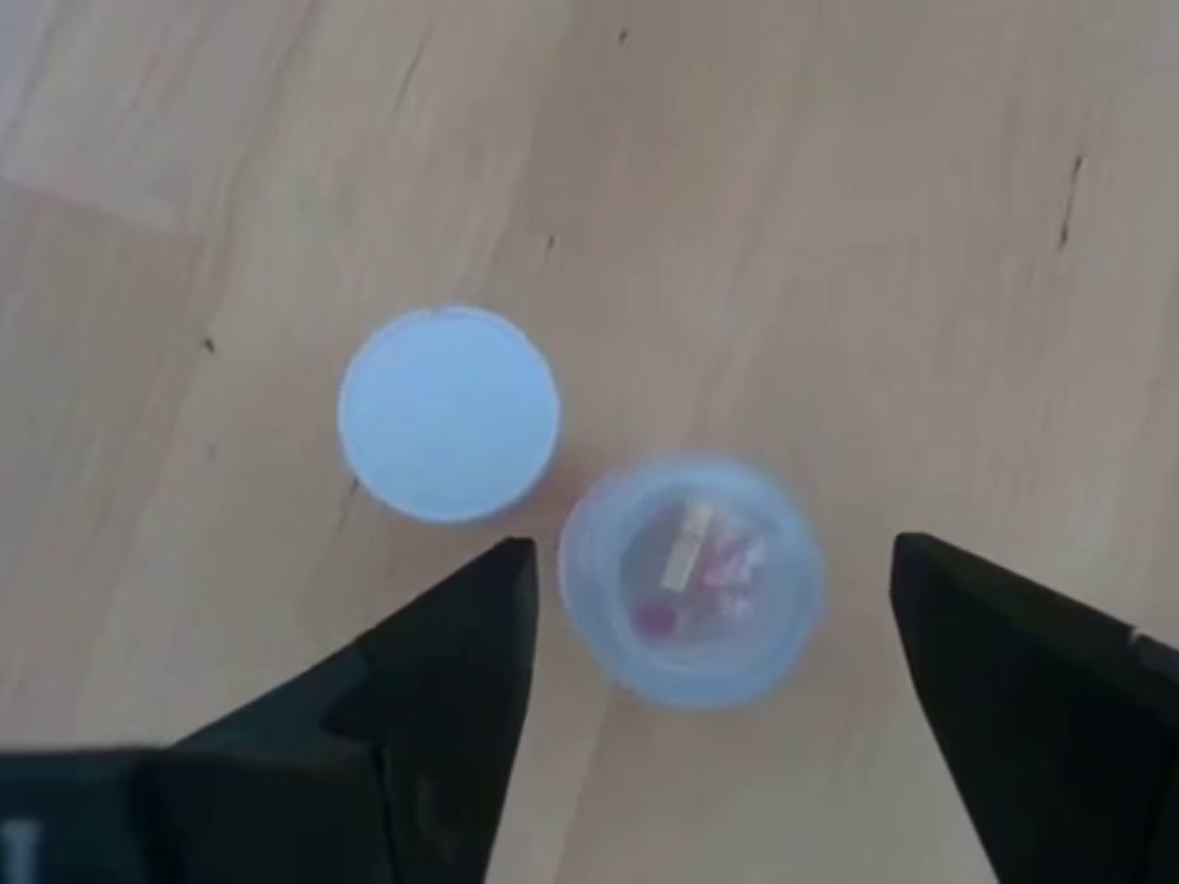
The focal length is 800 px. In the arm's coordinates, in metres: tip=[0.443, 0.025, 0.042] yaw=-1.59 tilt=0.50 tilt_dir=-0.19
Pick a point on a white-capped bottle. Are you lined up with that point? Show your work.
White-capped bottle: pixel (448, 416)
Spot straight below the gripper: (726, 573)
Gap right in the picture ≈ -0.035 m
Gap up in the picture ≈ 0.019 m
Picture right, in the arm's axes = (cos(yaw), sin(yaw)) = (cos(-1.59), sin(-1.59)) = (-0.019, -1.000)
Picture up, in the arm's axes = (-sin(yaw), cos(yaw)) = (1.000, -0.019)
Move = gap right * picture right + gap up * picture up = -0.035 * (-0.019, -1.000) + 0.019 * (1.000, -0.019) = (0.020, 0.035) m
Goal = tip + move = (0.443, 0.025) + (0.020, 0.035) = (0.463, 0.060) m
Distance to move = sqrt(0.020^2 + 0.035^2) = 0.040 m
Lined up (within 0.02 m)? 0.040 >= 0.02, so no
